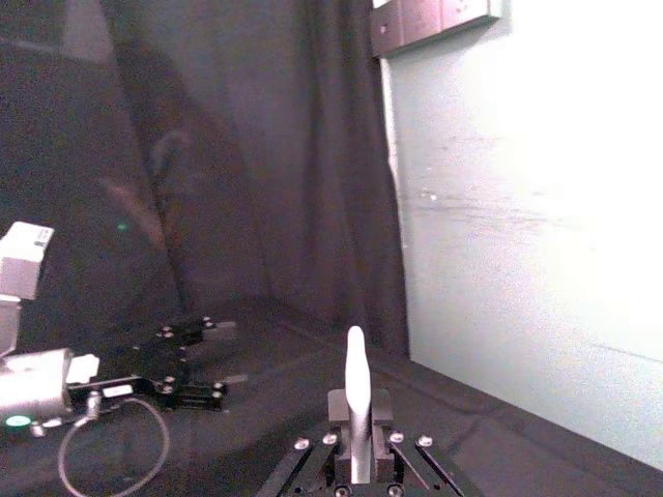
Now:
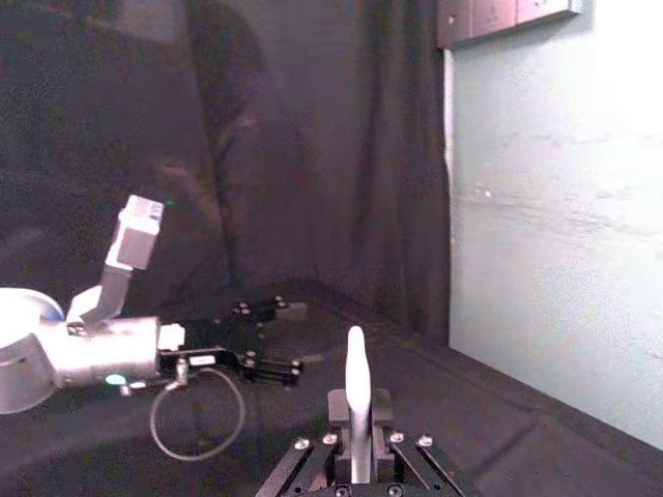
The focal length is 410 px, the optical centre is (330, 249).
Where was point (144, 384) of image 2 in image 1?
[59, 422]
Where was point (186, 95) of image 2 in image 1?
[116, 114]
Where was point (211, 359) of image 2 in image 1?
[128, 389]
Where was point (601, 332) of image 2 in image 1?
[548, 327]
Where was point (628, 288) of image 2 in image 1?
[568, 281]
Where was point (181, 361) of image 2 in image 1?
[93, 394]
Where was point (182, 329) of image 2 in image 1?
[96, 360]
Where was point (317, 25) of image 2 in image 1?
[250, 38]
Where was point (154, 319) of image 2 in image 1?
[63, 351]
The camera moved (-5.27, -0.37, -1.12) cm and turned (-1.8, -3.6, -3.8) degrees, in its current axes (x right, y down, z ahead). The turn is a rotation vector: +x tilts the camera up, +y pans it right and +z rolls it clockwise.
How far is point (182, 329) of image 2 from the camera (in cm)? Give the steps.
In image 1: (96, 360)
Lens distortion: small
Without the rotation = (96, 360) rotated by (1.8, 3.6, 3.8) degrees = (124, 329)
Shift in x = 124 − 182 = -58 px
Pixels from centre = 124 − 330 = -206 px
Depth = (focal length × move right − pixels from centre × move ahead) / shift = (410 × (-5.27) − (-206) × (-1.12)) / (-58) = (-2160.7 − 230.72) / (-58) = -2391.42 / (-58) = 41.2 cm
